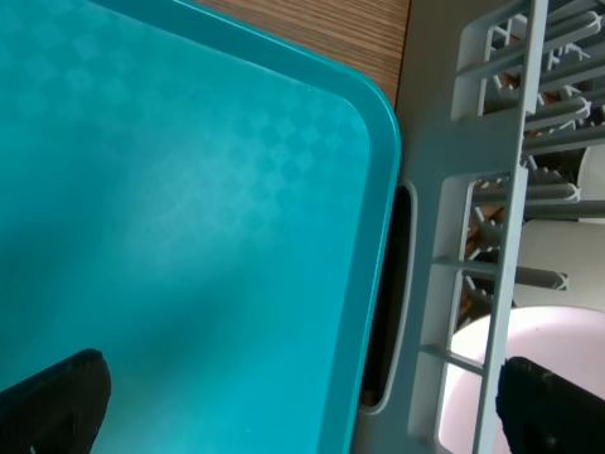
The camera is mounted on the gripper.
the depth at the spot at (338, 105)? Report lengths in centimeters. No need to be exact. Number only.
28
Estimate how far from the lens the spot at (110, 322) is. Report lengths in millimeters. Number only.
221
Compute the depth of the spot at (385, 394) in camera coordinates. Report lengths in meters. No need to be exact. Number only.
0.26
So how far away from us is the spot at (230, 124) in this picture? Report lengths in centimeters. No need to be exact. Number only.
25
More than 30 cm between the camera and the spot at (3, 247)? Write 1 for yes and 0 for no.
0
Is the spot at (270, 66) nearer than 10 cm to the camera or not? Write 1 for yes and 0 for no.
0
